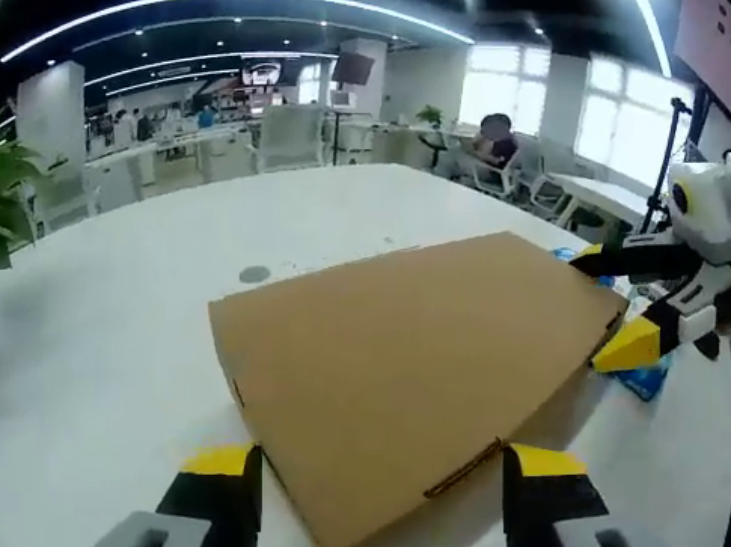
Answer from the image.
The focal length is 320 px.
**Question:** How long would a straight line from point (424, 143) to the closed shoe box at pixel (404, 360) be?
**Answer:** It comes to 3786 mm.

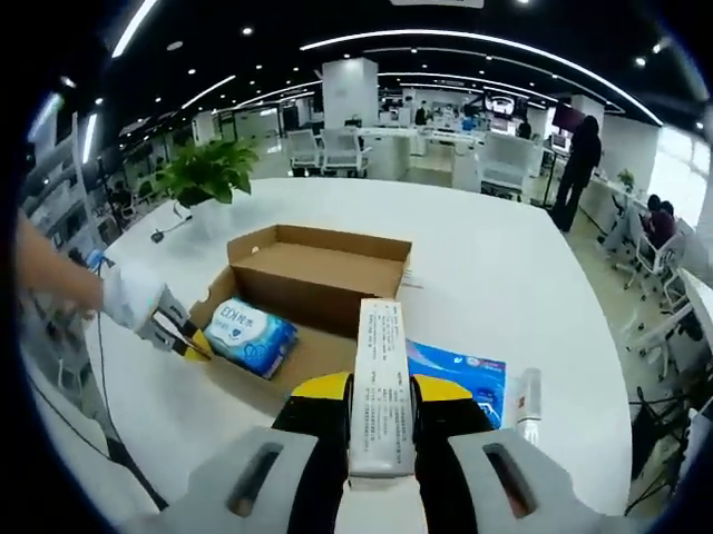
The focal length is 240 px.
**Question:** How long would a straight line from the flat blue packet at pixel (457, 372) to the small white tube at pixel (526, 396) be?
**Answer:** It comes to 118 mm.

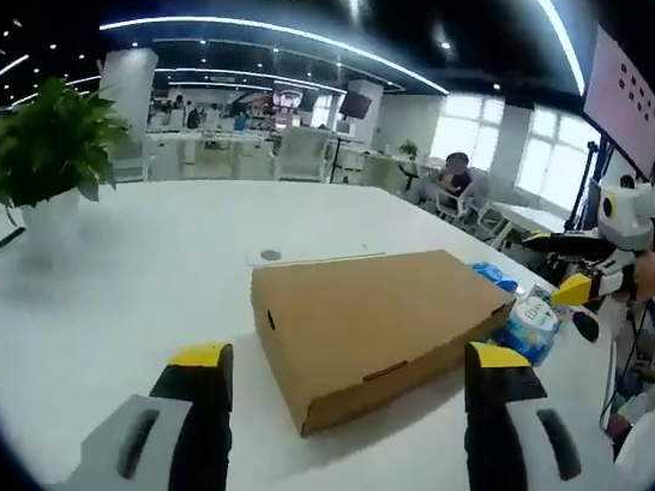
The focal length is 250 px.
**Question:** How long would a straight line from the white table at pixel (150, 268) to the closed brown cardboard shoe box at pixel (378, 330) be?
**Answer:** It comes to 376 mm.

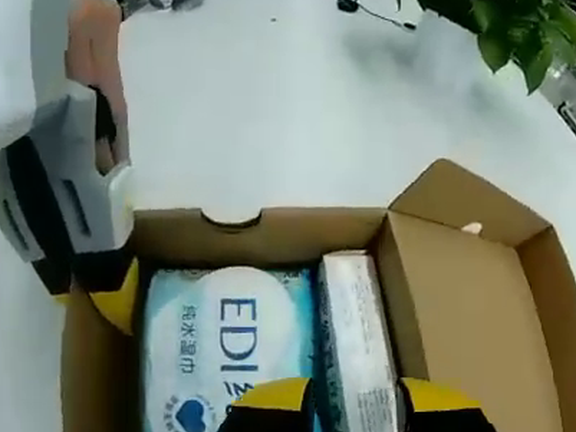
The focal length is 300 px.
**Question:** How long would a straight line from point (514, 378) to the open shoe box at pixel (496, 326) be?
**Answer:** It comes to 35 mm.

